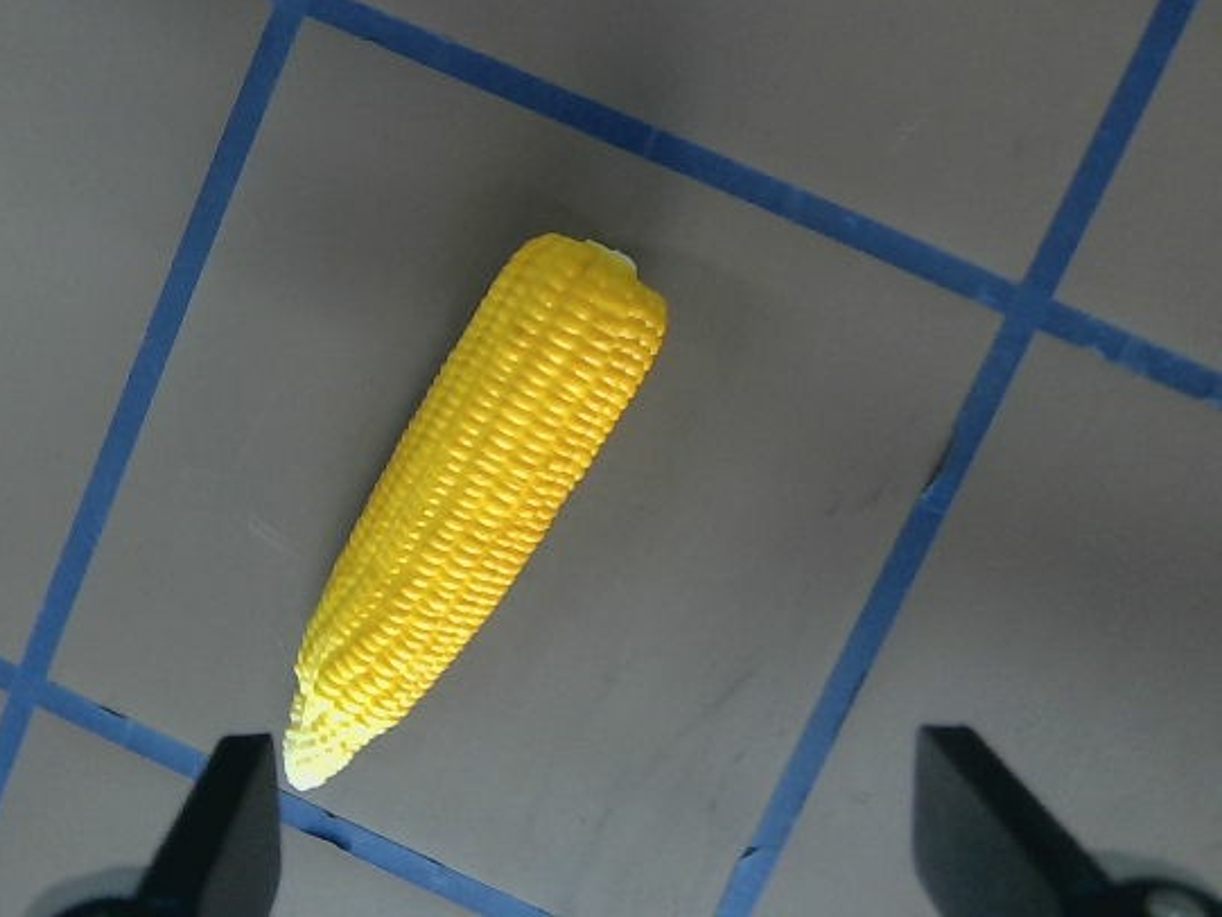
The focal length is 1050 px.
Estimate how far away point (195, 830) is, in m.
0.119
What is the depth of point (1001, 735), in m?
0.320
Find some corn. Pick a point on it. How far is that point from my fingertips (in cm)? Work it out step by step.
Where the fingertips would meet: pixel (586, 753), depth ≈ 16.0 cm
Corn: pixel (552, 357), depth ≈ 27.3 cm
Ahead = object depth - fingertip depth = 27.3 - 16.0 = 11.3 cm
Right of the fingertips ≈ -0.1 cm
Down from the fingertips ≈ -6.2 cm
Straight-line distance = sqrt(ahead^2 + right^2 + down^2) = sqrt(11.3^2 + (-0.1)^2 + (-6.2)^2) = 12.9 cm
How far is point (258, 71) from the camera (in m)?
0.319
